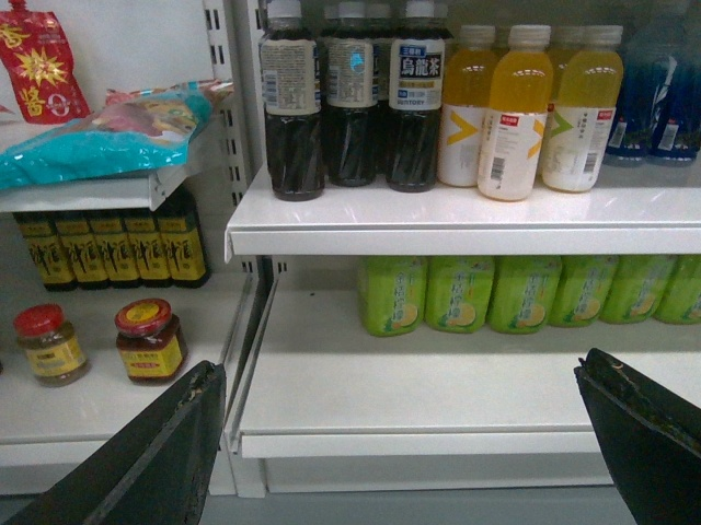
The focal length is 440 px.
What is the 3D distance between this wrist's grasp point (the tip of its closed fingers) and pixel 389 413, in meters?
0.522

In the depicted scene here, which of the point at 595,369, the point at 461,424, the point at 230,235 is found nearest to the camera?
the point at 595,369

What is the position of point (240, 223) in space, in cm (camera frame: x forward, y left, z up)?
(48.0, 12.7, 5.0)

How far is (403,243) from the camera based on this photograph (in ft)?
1.570

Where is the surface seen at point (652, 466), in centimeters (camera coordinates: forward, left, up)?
(7.9, -5.4, -3.6)

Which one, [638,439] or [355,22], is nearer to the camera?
[638,439]

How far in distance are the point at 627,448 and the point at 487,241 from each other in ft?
1.333

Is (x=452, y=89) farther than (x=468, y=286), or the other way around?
(x=468, y=286)

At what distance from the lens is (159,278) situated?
2.755 feet

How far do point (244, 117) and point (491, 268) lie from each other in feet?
1.597

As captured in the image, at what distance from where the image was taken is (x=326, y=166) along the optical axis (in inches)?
23.49

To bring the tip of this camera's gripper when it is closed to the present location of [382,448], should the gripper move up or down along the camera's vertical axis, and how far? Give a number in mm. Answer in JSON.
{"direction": "down", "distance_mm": 213}

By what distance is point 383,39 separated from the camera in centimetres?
51.3

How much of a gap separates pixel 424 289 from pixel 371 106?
11.52 inches

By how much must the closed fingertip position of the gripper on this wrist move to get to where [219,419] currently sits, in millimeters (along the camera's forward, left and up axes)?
(15, 45, -17)

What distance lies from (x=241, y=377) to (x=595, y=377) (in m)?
0.640

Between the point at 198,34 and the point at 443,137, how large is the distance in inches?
17.27

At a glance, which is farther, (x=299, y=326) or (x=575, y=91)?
(x=299, y=326)

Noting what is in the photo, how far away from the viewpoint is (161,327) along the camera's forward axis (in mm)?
595

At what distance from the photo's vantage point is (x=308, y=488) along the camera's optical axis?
2.211 feet

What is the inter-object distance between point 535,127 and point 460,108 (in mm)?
91

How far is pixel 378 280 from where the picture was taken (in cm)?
66.1

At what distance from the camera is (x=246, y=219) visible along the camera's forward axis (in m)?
0.490

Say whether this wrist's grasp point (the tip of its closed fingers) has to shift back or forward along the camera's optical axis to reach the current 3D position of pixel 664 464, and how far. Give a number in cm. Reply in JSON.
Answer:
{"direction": "back", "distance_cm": 2.4}

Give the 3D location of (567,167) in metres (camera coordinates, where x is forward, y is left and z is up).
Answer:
(0.539, -0.259, 0.125)

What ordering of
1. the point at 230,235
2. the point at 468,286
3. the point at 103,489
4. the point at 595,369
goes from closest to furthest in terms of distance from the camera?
the point at 103,489
the point at 595,369
the point at 230,235
the point at 468,286

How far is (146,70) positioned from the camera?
71.0 centimetres
